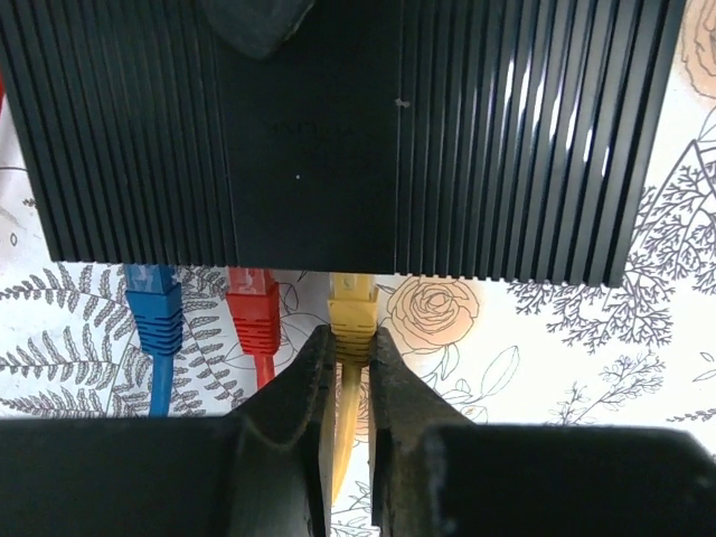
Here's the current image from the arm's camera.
1. Identify whichever of the spot at pixel <58, 351> and the spot at pixel <423, 200> lies farther from the camera. Format: JSON
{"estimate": "spot at pixel <58, 351>"}
2. Distance of the spot at pixel <223, 78> from the lens (cm)? Round it. Format: JSON
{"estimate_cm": 10}
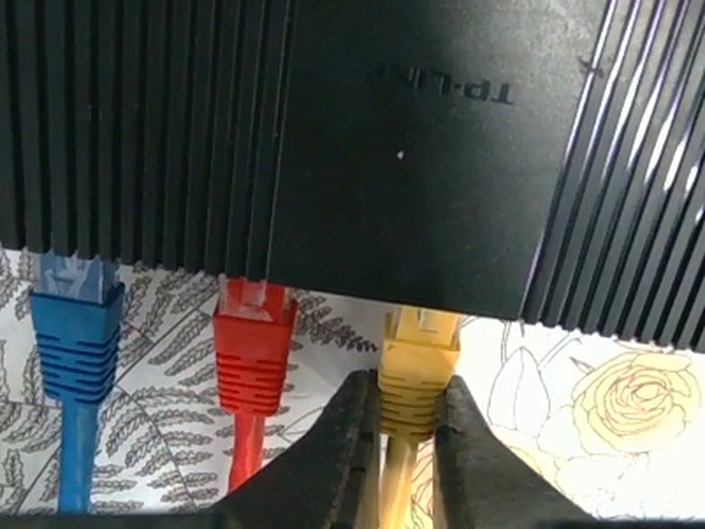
3. Distance of the spot at pixel <55, 354> from the lens (cm)? Round it. Format: JSON
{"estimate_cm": 13}
